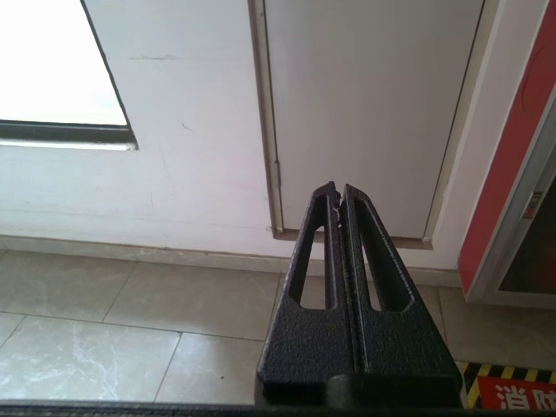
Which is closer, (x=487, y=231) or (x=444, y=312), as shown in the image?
(x=487, y=231)

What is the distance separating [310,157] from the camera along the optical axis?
3.798 ft

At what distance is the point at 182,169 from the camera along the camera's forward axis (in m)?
1.23

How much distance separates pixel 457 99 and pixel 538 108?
21.8 cm

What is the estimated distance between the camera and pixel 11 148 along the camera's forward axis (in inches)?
51.83

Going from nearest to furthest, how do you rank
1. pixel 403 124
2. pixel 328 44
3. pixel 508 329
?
1. pixel 328 44
2. pixel 403 124
3. pixel 508 329

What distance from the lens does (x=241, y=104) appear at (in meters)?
1.05

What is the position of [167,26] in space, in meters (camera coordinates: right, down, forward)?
(-0.269, -0.447, 0.950)

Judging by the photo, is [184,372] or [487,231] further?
[184,372]

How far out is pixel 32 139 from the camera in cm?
130.0

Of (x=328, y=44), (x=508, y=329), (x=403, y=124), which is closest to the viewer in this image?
(x=328, y=44)

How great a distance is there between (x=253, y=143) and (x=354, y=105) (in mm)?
310

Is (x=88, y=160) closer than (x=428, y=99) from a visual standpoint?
No

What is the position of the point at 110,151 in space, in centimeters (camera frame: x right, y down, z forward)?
(-53.0, -18.2, 124.2)

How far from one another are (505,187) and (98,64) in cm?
117.7

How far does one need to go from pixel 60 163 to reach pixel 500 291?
147.3 centimetres

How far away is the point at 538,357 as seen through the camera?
3.698 ft

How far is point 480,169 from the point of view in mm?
1033

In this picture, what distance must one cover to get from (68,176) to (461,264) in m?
1.38

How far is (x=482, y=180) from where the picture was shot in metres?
1.05

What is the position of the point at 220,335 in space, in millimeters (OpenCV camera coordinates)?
(-192, 432, 1297)

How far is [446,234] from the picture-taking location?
3.978 ft

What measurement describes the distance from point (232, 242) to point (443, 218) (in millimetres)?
751
